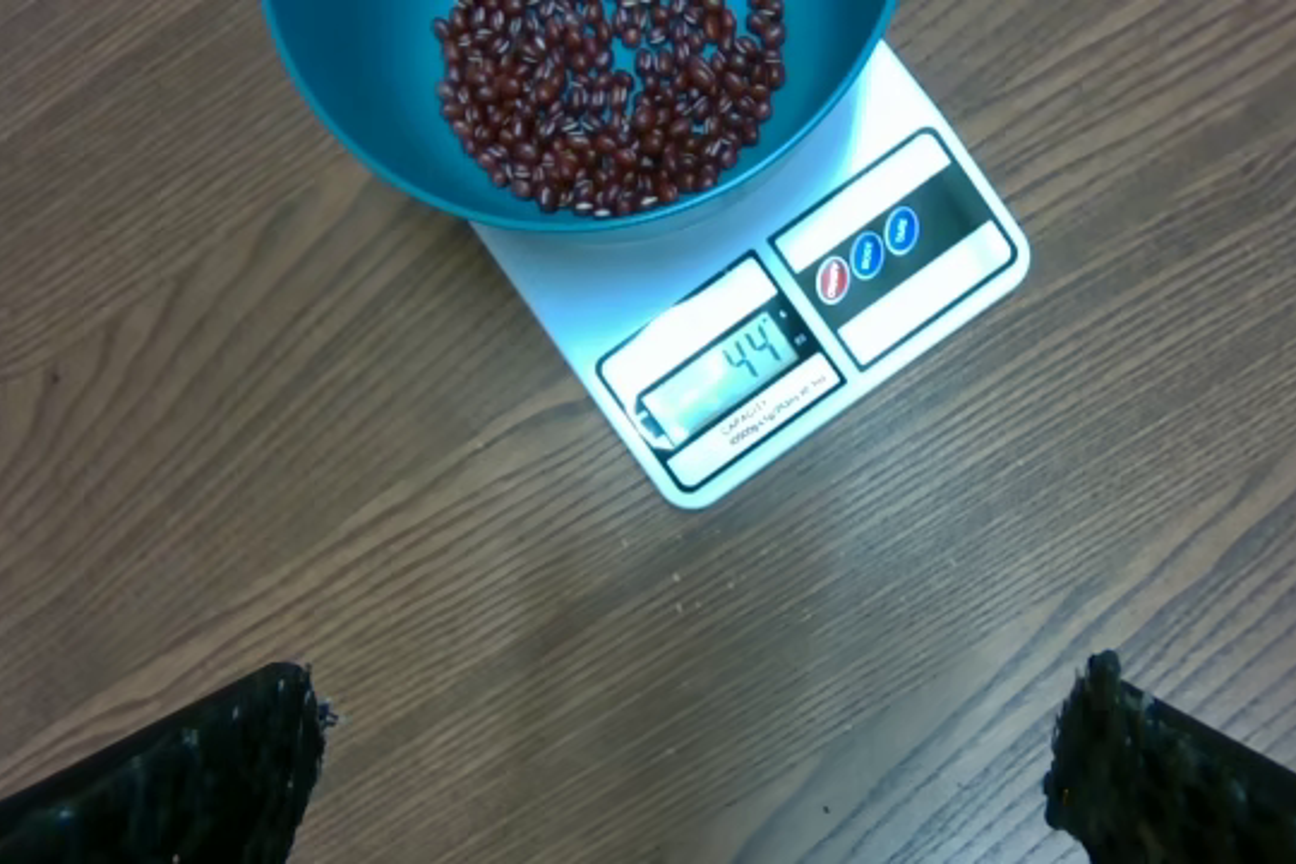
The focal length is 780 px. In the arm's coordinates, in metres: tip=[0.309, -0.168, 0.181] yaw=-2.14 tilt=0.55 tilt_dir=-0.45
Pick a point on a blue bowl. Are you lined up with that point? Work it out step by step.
Blue bowl: at (358, 49)
Going straight down, the gripper lands at: (735, 572)
Gap right in the image ≈ -0.108 m
Gap up in the image ≈ 0.155 m
Image right, in the arm's axes = (cos(yaw), sin(yaw)) = (cos(-2.14), sin(-2.14)) = (-0.539, -0.842)
Image up, in the arm's axes = (-sin(yaw), cos(yaw)) = (0.842, -0.539)
Move = gap right * image right + gap up * image up = -0.108 * (-0.539, -0.842) + 0.155 * (0.842, -0.539) = (0.189, 0.007) m
Target = tip + move = (0.309, -0.168) + (0.189, 0.007) = (0.498, -0.161) m
Length of the move = sqrt(0.189^2 + 0.007^2) = 0.189 m
Lined up (within 0.02 m)? 0.189 >= 0.02, so no
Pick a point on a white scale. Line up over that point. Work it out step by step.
White scale: at (733, 313)
Going straight down, the gripper lands at: (735, 572)
Gap right in the image ≈ -0.001 m
Gap up in the image ≈ 0.090 m
Image right, in the arm's axes = (cos(yaw), sin(yaw)) = (cos(-2.14), sin(-2.14)) = (-0.539, -0.842)
Image up, in the arm's axes = (-sin(yaw), cos(yaw)) = (0.842, -0.539)
Move = gap right * image right + gap up * image up = -0.001 * (-0.539, -0.842) + 0.090 * (0.842, -0.539) = (0.076, -0.048) m
Target = tip + move = (0.309, -0.168) + (0.076, -0.048) = (0.385, -0.216) m
Length of the move = sqrt(0.076^2 + (-0.048)^2) = 0.090 m
Lined up to begin with (within 0.02 m)? 0.090 >= 0.02, so no
